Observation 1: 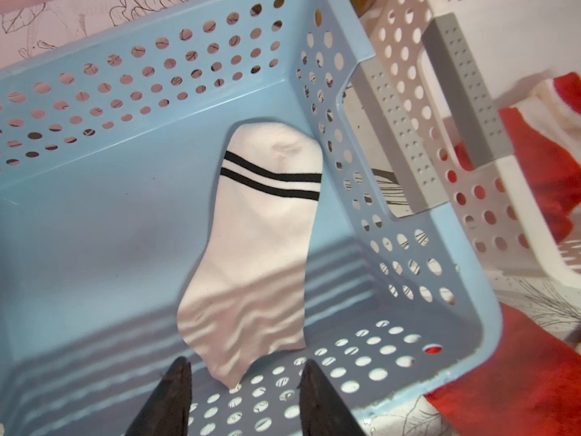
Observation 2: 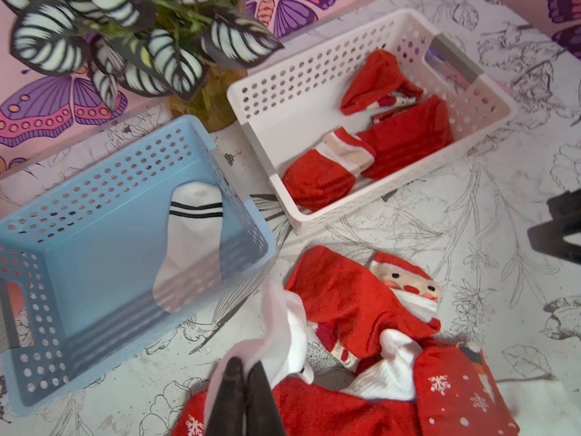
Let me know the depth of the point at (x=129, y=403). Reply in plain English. It's about 11.6 inches away.
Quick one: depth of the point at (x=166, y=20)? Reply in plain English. It's about 9.5 inches away.
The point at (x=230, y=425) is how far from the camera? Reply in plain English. 2.5 inches or so.
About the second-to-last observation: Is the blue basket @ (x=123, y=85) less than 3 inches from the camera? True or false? False
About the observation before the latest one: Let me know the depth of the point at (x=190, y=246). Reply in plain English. Looks like 7.8 inches.
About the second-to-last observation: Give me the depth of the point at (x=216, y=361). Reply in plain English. Maybe 7.2 inches.
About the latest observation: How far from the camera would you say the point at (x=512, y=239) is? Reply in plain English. Its depth is about 15.7 inches.
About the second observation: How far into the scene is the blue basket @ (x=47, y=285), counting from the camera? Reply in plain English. The blue basket @ (x=47, y=285) sits about 12.7 inches away.
